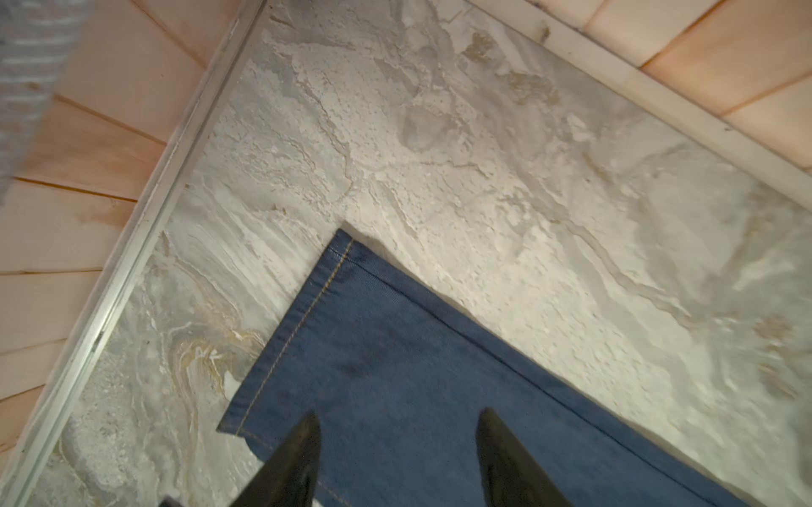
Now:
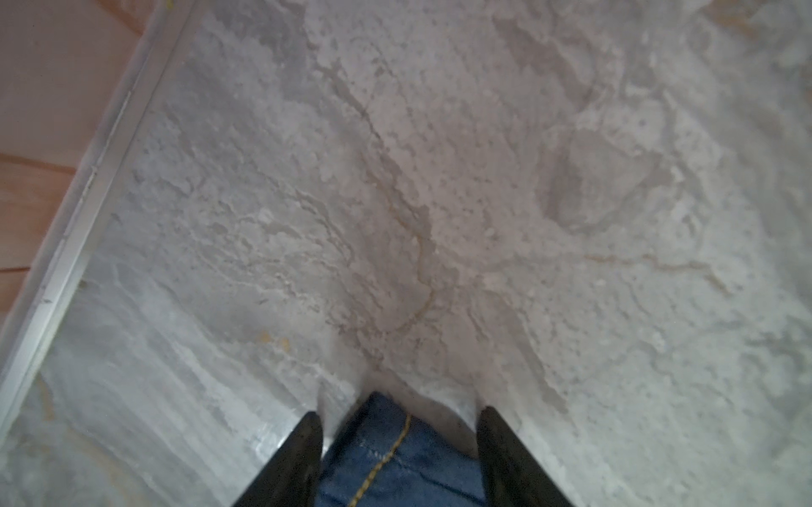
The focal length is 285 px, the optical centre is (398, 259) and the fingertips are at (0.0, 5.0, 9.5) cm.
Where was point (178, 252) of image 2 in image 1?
[233, 168]
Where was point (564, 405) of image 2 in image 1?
[416, 235]
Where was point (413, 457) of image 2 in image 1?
[355, 257]
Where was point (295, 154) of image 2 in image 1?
[288, 120]
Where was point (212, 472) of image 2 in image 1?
[247, 279]
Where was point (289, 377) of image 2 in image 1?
[285, 227]
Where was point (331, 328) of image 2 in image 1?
[305, 202]
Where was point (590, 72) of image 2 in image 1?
[417, 80]
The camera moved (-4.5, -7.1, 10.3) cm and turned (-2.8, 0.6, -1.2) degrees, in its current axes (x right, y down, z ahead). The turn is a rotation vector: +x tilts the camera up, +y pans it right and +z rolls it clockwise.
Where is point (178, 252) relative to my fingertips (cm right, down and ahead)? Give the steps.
In image 1: (233, 168)
Lens distortion: small, but non-square pixels can throw off triangulation
Depth ≈ 9.5 cm
Right of the camera = (x − centre x) × depth ÷ focal length = (178 − 398) × 9.5 ÷ 285 = -7.3 cm
Down from the camera = (y − centre y) × depth ÷ focal length = (252 − 259) × 9.5 ÷ 285 = -0.2 cm
Offset = (right, down, depth) − fingertips = (-7.3, -0.2, 9.5) − (0.0, 5.0, 9.5) = (-7.3, -5.2, 0.0) cm
Would the fingertips close on that exact spot? no
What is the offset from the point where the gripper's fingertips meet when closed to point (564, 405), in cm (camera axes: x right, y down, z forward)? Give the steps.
In image 1: (416, 235)
Lens distortion: small
Corrected for the turn = (416, 235) rotated by (2.8, -0.6, 1.2) degrees = (414, 221)
Shift in y = 221 − 405 = -184 px
Pixels from centre = 221 − 259 = -38 px
Depth = (focal length × move down − pixels from centre × move ahead) ÷ shift = (285 × (-7.1) − (-38) × 10.3) ÷ (-184) = (-2023.5 − (-391.4)) ÷ (-184) = -1632.1 ÷ (-184) = 8.9 cm
Right of the camera ≈ 5.2 cm
Down from the camera ≈ 4.3 cm
Offset = (right, down, depth) − fingertips = (5.2, 4.3, 8.9) − (0.0, 5.0, 9.5) = (5.2, -0.7, -0.6) cm
Would the fingertips close on that exact spot? no
